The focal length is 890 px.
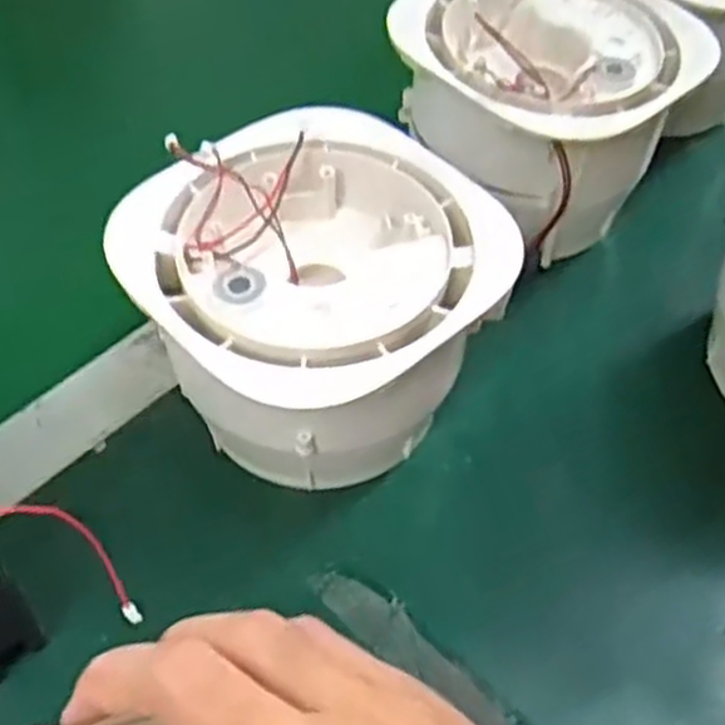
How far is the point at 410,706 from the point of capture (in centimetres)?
21.6

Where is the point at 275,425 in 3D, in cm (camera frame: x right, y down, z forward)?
(-3.3, 2.4, 33.9)

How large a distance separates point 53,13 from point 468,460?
0.933m

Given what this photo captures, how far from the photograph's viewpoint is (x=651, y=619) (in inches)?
14.04

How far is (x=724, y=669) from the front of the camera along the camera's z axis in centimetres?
33.9

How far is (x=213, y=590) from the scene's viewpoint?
358 mm

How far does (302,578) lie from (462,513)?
7.6 cm

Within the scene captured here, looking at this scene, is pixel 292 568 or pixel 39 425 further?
pixel 39 425

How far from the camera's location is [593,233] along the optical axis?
0.471 meters

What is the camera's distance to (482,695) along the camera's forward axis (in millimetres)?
332

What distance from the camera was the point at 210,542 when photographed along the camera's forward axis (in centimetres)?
37.0

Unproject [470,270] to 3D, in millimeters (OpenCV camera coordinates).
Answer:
(42, -35, 342)

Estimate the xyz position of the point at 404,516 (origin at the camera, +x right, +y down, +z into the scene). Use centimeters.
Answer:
(1.8, 6.6, 38.0)

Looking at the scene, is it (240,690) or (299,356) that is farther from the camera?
(299,356)

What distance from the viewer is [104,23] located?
109.9cm

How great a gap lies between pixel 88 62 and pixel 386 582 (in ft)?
3.146

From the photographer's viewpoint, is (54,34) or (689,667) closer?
(689,667)

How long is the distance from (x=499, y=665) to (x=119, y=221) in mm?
226

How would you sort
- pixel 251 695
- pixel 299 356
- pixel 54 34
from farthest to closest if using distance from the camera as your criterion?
pixel 54 34 → pixel 299 356 → pixel 251 695

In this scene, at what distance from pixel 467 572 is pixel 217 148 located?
207 millimetres

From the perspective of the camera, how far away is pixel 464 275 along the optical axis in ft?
1.120

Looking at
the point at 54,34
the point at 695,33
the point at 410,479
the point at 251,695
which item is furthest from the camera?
the point at 54,34
